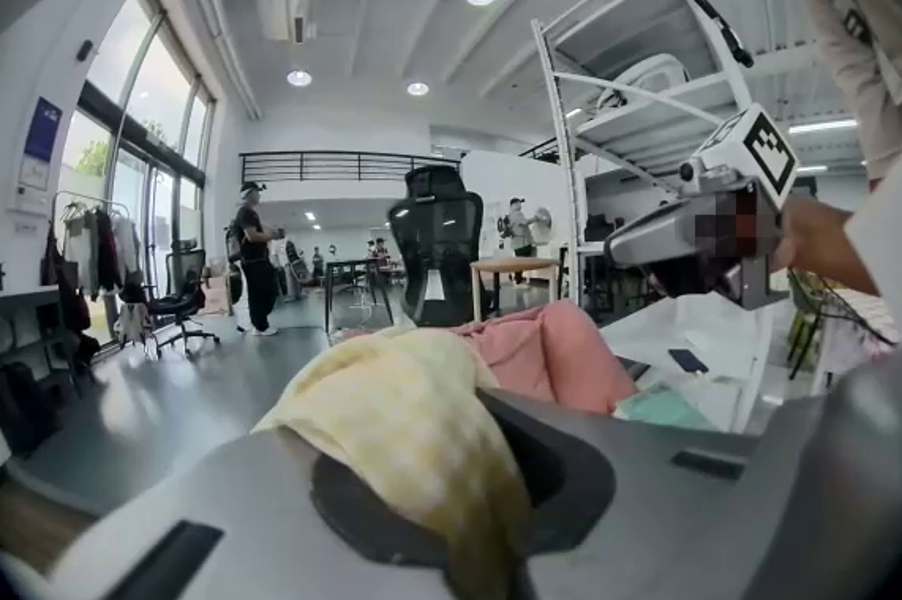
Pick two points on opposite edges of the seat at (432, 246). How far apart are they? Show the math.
Real size ≈ 42.5 cm
Opposite edges: (398, 246), (477, 246)
Size in pixels = 477 - 398 = 79 px
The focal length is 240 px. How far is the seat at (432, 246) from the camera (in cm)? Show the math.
Depth = focal length · real size / size in pixels = 240 · 42.5 / 79 = 129.1 cm
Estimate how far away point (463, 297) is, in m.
1.234
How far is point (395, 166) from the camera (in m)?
6.243
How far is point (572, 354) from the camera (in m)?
0.558
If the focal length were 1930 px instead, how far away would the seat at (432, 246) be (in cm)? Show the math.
Depth = focal length · real size / size in pixels = 1930 · 42.5 / 79 = 1038.3 cm
